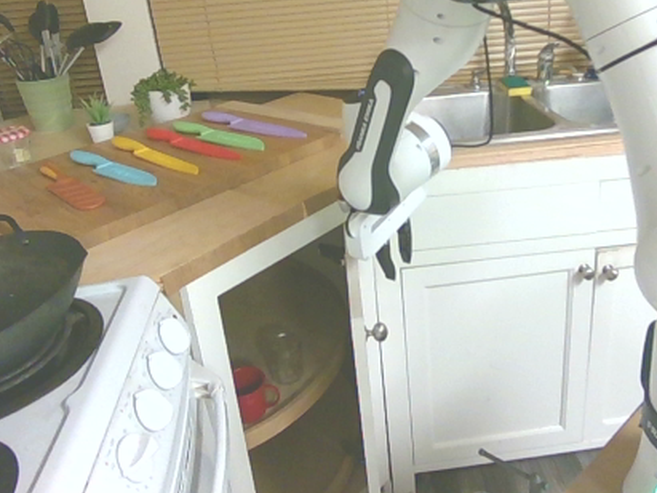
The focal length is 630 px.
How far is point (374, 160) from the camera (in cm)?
82.6
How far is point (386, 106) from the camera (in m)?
0.78
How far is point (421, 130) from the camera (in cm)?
90.0
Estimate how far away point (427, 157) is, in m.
0.89
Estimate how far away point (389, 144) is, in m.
0.80
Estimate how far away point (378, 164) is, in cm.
82.4
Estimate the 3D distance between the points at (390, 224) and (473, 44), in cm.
40.0
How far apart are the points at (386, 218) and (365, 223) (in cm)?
5.6
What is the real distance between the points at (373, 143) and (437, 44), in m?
0.16
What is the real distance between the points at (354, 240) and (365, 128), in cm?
24.9
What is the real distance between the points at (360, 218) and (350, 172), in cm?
15.0
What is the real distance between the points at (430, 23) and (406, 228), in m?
0.47
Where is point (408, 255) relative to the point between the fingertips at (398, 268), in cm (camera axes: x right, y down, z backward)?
1.7, -2.3, -0.4
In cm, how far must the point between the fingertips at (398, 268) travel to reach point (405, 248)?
3.6
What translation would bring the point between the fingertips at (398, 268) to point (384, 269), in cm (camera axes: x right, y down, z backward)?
-2.6, -0.2, 3.1
